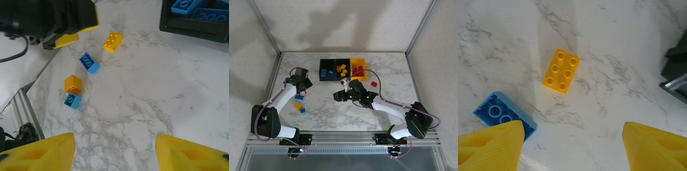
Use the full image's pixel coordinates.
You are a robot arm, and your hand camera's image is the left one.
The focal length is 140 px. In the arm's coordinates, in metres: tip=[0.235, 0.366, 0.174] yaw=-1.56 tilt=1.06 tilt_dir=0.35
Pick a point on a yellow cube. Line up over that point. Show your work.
Yellow cube: pixel (72, 84)
Where the gripper would land: (169, 157)
Gap right in the picture ≈ -0.195 m
Gap up in the picture ≈ 0.167 m
Picture right, in the arm's axes = (cos(yaw), sin(yaw)) = (cos(-1.56), sin(-1.56)) = (0.011, -1.000)
Picture up, in the arm's axes = (-sin(yaw), cos(yaw)) = (1.000, 0.011)
Move = gap right · picture right + gap up · picture up = -0.195 · (0.011, -1.000) + 0.167 · (1.000, 0.011) = (0.165, 0.197) m
New position = tip + move = (0.235, 0.366) + (0.165, 0.197) = (0.400, 0.563) m
Length of the move = √(0.165² + 0.197²) = 0.257 m
Already lined up (within 0.02 m)? 0.257 ≥ 0.02, so no
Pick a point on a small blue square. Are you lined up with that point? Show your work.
Small blue square: pixel (72, 101)
Where the gripper would land: (169, 157)
Gap right in the picture ≈ -0.199 m
Gap up in the picture ≈ 0.127 m
Picture right, in the arm's axes = (cos(yaw), sin(yaw)) = (cos(-1.56), sin(-1.56)) = (0.011, -1.000)
Picture up, in the arm's axes = (-sin(yaw), cos(yaw)) = (1.000, 0.011)
Move = gap right · picture right + gap up · picture up = -0.199 · (0.011, -1.000) + 0.127 · (1.000, 0.011) = (0.125, 0.200) m
New position = tip + move = (0.235, 0.366) + (0.125, 0.200) = (0.360, 0.566) m
Length of the move = √(0.125² + 0.200²) = 0.236 m
Lined up (within 0.02 m)? 0.236 ≥ 0.02, so no
